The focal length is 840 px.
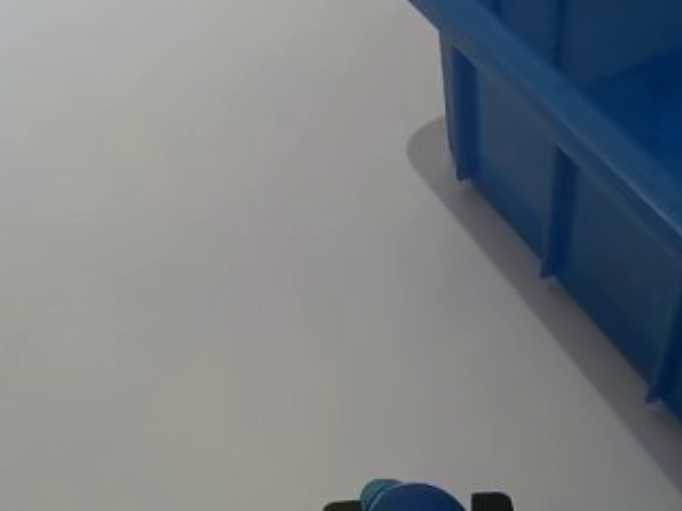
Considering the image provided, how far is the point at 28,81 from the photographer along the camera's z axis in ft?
1.05

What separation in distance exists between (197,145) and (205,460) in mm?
117

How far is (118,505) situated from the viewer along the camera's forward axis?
209 mm

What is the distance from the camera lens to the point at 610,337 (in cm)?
21.7

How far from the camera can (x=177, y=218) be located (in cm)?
26.8

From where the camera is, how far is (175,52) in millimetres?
324

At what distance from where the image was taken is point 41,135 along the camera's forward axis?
0.30 meters

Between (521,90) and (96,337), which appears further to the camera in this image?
(96,337)

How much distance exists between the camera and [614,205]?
17.9 centimetres

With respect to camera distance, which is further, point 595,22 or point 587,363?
point 595,22

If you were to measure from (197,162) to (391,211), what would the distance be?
7.0 cm

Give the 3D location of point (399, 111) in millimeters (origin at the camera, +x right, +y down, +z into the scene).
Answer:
(20, -49, 288)

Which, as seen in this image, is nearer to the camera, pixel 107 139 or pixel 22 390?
pixel 22 390

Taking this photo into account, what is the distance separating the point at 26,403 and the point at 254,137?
0.11 m

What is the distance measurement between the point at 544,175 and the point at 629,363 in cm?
5.3

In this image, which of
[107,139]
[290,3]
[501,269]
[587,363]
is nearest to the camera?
[587,363]

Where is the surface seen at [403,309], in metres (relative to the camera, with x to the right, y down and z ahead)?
(0.018, 0.015, 0.235)

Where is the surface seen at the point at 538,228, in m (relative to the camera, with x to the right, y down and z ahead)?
(0.054, -0.007, 0.228)

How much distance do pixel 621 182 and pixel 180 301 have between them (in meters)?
0.14

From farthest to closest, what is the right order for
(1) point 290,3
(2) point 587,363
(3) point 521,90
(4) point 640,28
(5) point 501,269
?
(1) point 290,3, (4) point 640,28, (5) point 501,269, (2) point 587,363, (3) point 521,90

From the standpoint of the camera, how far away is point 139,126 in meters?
0.30

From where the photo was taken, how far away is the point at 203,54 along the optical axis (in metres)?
0.32

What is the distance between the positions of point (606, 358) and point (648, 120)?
0.297 ft
